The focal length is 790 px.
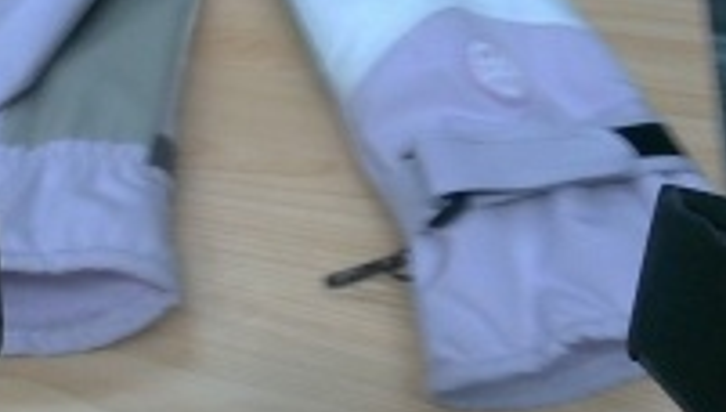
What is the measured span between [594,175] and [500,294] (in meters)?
0.050

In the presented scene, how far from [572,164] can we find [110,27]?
0.606 ft

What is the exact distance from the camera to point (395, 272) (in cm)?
27.3

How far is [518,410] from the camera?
247mm

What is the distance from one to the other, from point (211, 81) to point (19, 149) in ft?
0.313

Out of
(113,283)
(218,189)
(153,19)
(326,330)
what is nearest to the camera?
(113,283)

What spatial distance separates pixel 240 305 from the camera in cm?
26.2

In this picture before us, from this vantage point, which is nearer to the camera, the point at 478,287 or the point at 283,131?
the point at 478,287

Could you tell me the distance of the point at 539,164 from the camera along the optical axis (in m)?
0.255

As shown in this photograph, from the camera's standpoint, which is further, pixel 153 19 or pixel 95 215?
pixel 153 19

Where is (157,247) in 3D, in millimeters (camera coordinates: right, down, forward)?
(-64, 13, 238)

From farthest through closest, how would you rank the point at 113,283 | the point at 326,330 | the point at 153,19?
the point at 153,19 > the point at 326,330 > the point at 113,283

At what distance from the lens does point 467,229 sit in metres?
0.246

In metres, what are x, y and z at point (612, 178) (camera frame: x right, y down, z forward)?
(0.076, -0.009, 0.259)

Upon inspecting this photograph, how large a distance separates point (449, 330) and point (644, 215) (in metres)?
0.072

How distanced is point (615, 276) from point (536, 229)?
2.7 centimetres

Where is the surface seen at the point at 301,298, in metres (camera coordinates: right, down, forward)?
(-0.021, 0.031, 0.265)

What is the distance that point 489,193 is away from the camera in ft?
0.812

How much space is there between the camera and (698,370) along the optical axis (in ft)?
0.290

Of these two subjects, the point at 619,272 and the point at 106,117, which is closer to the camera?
the point at 619,272

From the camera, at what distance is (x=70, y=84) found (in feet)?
0.919

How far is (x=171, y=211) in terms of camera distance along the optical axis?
284 millimetres

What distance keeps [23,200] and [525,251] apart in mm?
157
